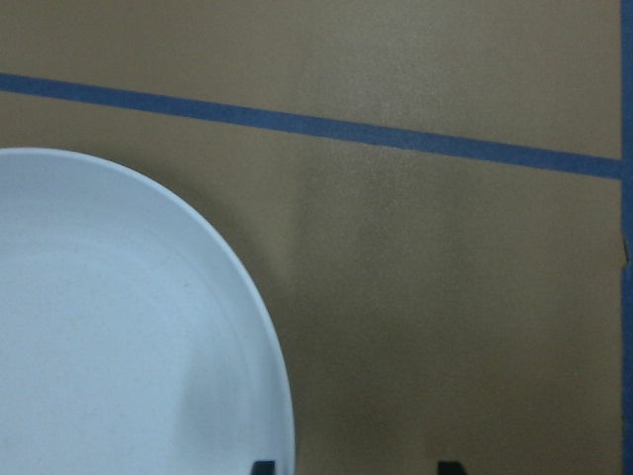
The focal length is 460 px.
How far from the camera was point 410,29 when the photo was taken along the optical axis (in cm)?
22.8

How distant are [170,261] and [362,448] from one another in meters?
0.109

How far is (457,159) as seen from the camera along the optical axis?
0.685ft

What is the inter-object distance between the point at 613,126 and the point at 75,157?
0.238m

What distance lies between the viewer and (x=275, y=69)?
0.734 ft

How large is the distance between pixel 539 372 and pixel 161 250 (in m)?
0.164

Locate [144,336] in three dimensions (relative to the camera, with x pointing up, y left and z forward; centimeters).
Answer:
(-4.2, 7.3, 19.2)

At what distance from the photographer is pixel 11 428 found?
184 millimetres

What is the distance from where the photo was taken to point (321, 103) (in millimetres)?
218

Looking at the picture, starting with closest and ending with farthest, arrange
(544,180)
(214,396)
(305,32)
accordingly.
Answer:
(214,396) → (544,180) → (305,32)

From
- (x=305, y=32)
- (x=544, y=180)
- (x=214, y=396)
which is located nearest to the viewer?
(x=214, y=396)

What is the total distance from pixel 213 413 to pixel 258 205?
0.089 meters

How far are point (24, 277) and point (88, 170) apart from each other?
5.7 cm

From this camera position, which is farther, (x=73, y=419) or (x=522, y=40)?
(x=522, y=40)

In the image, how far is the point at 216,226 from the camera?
0.666ft

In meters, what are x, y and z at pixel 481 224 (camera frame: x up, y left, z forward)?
(0.005, -0.072, 0.200)

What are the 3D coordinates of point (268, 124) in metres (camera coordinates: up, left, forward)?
(0.053, 0.023, 0.216)

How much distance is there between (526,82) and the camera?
0.218 metres

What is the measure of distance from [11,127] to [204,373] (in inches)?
5.99

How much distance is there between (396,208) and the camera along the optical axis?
0.667 ft

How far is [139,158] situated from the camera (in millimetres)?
213

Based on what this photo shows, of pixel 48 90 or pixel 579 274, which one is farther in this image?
pixel 48 90

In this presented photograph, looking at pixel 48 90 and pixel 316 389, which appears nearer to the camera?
pixel 316 389
